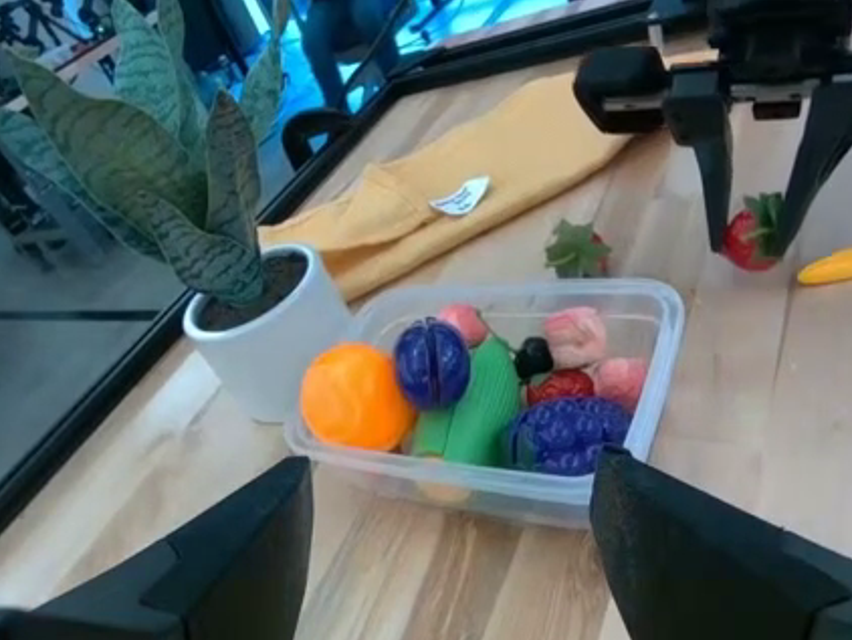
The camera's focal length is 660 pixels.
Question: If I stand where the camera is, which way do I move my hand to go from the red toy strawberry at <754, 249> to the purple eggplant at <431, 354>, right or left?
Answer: left

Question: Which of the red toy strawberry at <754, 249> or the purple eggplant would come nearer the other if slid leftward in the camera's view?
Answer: the red toy strawberry

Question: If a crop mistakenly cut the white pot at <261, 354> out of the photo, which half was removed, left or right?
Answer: left

